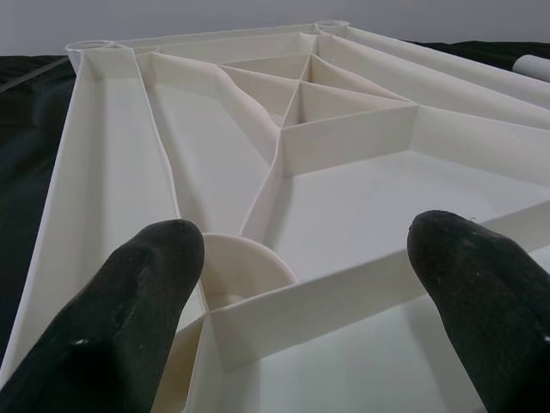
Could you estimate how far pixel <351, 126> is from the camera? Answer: Approximately 9 inches.
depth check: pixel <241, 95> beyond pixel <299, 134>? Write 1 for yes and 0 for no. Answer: 1
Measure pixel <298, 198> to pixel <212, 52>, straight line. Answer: Approximately 12 inches.
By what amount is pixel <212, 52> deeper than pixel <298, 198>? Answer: Approximately 8 inches.
